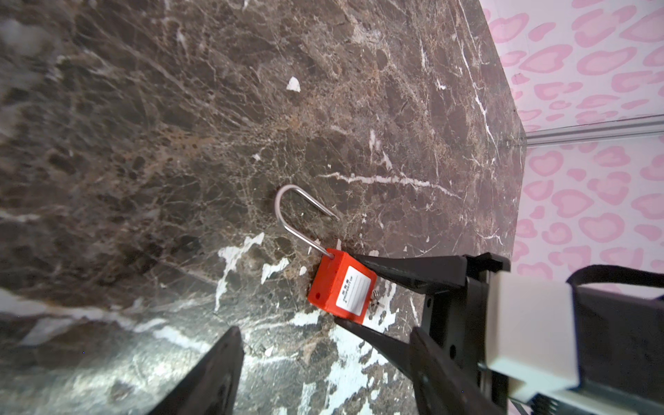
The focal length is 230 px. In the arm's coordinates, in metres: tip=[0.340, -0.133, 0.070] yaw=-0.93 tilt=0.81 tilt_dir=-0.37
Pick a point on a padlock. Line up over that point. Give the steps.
Padlock: pixel (344, 281)
Spot straight below the gripper: (252, 292)
Error right in the image ≈ 0.058 m
Error up in the image ≈ -0.002 m
Image right, in the arm's axes = (cos(yaw), sin(yaw)) = (cos(-0.93), sin(-0.93)) = (0.598, -0.802)
Image up, in the arm's axes = (-sin(yaw), cos(yaw)) = (0.802, 0.598)
Move = error right * image right + error up * image up = 0.058 * (0.598, -0.802) + (-0.002) * (0.802, 0.598) = (0.033, -0.048) m
New position = tip + move = (0.340, -0.133) + (0.033, -0.048) = (0.373, -0.181) m
Length of the move = sqrt(0.033^2 + (-0.048)^2) = 0.058 m
Lined up already (within 0.02 m)? 0.058 >= 0.02, so no
